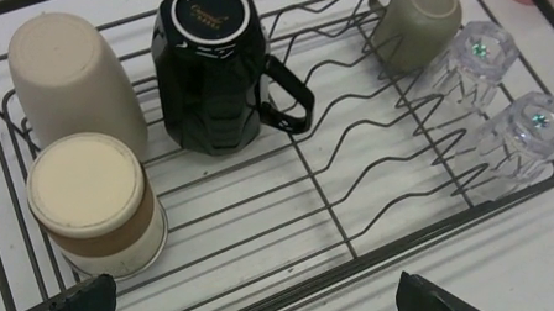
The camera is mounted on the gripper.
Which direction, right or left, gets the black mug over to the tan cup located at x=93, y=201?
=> left
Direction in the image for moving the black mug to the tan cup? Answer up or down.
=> down
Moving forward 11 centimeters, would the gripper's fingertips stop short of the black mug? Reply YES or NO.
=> YES
